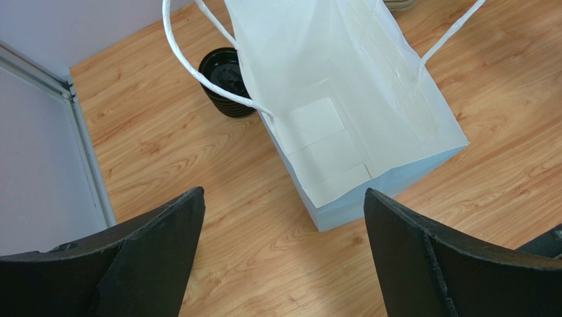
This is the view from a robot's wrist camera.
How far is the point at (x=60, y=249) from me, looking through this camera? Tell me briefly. In camera coordinates, the point at (x=60, y=249) has a depth of 7.3 centimeters.
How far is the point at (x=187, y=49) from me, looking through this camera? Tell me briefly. In camera coordinates, the point at (x=187, y=49) has a depth of 57.7 centimeters.
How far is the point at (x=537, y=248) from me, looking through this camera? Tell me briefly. In camera coordinates, the point at (x=537, y=248) has a depth of 40.6 centimeters.
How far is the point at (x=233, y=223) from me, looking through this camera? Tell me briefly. In camera coordinates, the point at (x=233, y=223) has a depth of 46.6 centimeters.
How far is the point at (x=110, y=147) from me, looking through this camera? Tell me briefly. In camera coordinates, the point at (x=110, y=147) has a depth of 53.7 centimeters.
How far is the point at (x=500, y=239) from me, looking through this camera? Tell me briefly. In camera coordinates, the point at (x=500, y=239) has a depth of 40.9 centimeters.
